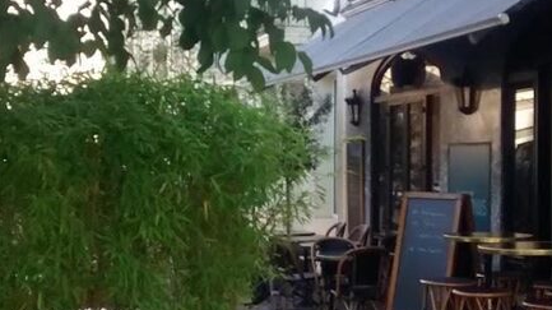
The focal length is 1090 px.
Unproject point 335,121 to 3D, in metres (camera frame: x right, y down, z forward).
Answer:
(0.78, -0.43, 14.35)

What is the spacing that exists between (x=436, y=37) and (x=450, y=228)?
184 centimetres

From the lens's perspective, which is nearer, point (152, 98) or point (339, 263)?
point (152, 98)

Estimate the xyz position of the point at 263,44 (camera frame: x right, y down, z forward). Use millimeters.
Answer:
(-63, -533, 5253)

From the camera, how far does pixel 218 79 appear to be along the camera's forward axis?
16.8 ft

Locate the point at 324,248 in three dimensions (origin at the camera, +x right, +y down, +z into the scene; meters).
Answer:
(0.49, 0.94, 10.97)

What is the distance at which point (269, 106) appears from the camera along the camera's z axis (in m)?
5.13

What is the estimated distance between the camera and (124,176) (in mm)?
4738

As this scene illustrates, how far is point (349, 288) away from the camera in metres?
9.78

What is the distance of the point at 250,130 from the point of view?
4.87m

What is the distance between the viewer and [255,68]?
4.34 m

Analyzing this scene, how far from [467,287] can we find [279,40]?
142 inches

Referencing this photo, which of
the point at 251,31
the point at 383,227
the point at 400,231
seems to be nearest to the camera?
the point at 251,31

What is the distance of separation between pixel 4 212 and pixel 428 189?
770cm

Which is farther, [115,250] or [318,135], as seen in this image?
[318,135]

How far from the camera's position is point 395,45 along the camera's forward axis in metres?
8.45

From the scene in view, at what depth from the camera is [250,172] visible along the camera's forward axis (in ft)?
15.8

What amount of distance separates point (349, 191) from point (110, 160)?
9524mm

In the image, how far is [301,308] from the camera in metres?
12.3

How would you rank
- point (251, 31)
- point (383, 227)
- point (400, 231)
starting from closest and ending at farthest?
point (251, 31)
point (400, 231)
point (383, 227)

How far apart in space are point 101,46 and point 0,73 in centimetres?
49

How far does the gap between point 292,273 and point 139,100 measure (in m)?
6.82

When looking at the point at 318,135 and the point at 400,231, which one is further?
the point at 318,135
